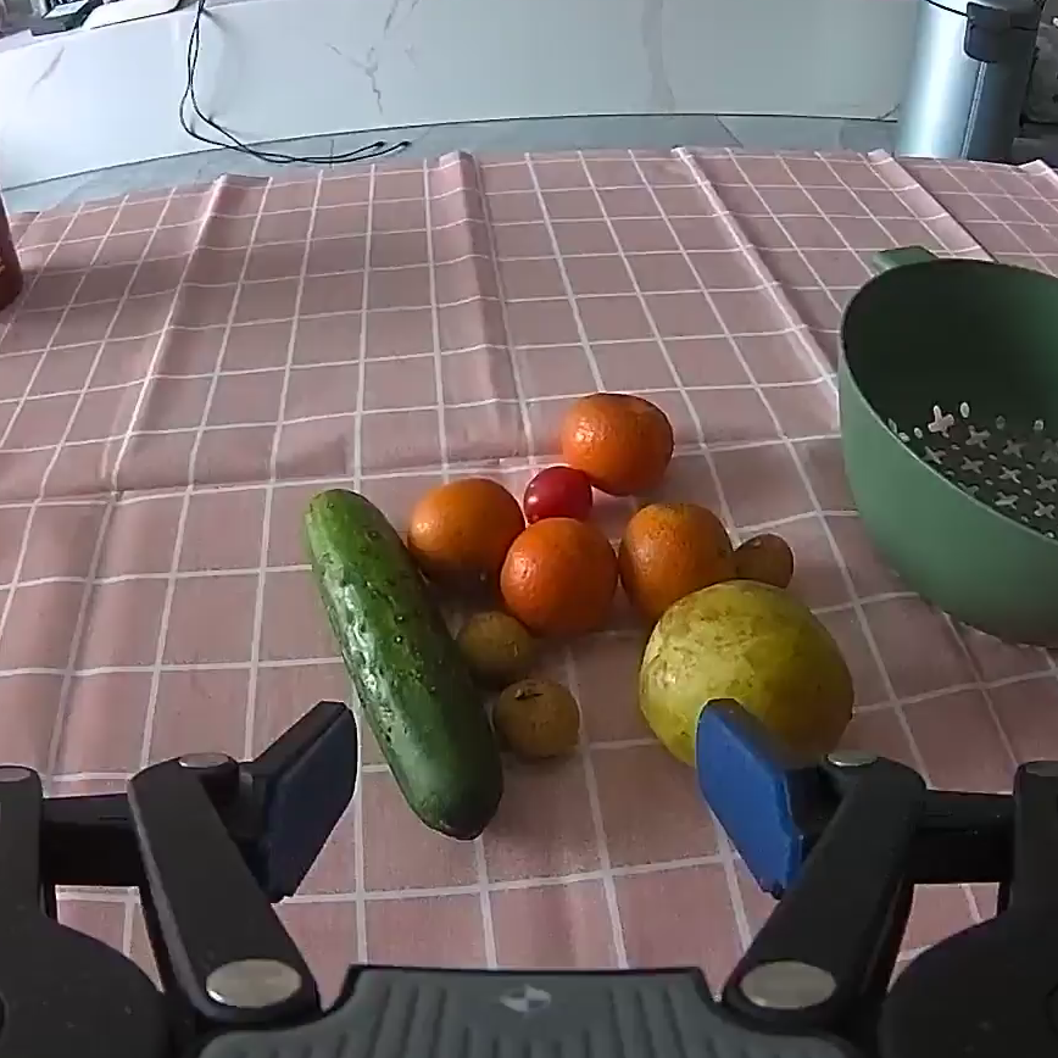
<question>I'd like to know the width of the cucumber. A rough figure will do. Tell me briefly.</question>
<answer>The cucumber: about 35 millimeters.</answer>
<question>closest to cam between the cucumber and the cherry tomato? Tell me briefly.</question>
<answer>I'd say the cucumber.</answer>
